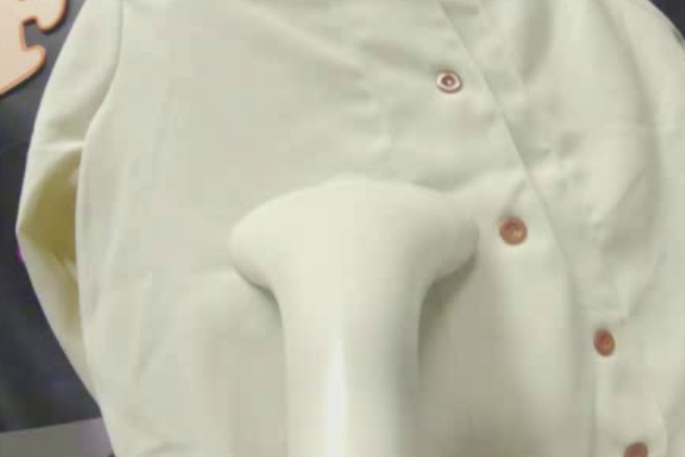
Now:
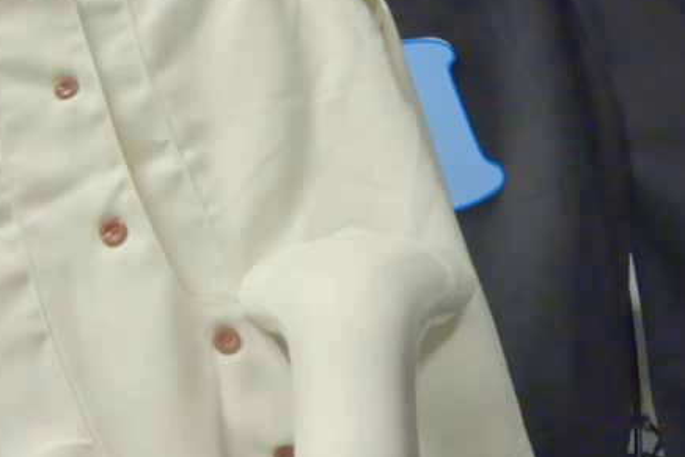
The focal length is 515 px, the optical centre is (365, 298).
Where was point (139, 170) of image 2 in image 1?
[532, 173]
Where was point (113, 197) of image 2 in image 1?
[513, 196]
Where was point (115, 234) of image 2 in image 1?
[515, 233]
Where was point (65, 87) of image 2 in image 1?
[448, 80]
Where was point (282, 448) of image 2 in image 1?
[629, 446]
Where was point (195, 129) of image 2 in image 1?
[570, 141]
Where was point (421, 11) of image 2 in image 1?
hidden
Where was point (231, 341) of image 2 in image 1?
[604, 344]
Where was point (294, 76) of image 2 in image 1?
[642, 105]
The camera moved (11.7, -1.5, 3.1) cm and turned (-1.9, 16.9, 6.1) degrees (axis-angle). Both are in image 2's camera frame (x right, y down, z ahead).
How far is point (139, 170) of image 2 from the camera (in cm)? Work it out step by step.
Match in image 1: (532, 173)
Lens distortion: too large to triangulate
Depth by eye ≈ 23.8 cm
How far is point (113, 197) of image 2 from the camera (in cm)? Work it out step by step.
Match in image 1: (513, 196)
Lens distortion: too large to triangulate
Depth by eye ≈ 23.0 cm
